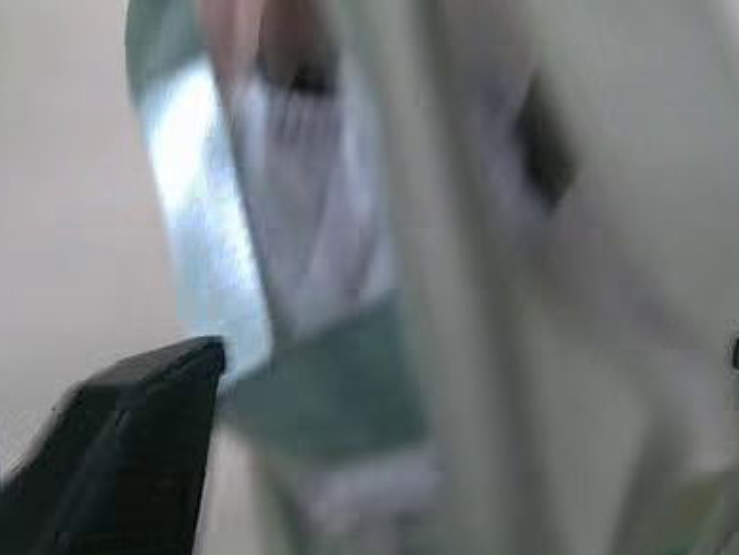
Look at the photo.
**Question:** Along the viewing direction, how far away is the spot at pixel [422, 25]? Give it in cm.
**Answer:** 10.4

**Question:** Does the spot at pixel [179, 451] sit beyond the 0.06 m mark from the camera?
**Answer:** yes

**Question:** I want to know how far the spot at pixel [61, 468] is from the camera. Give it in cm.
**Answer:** 6.5

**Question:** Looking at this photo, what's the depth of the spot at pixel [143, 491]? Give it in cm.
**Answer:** 7.2

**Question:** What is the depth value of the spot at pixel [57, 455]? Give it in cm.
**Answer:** 6.7

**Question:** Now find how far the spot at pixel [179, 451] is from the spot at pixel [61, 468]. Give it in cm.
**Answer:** 1.9

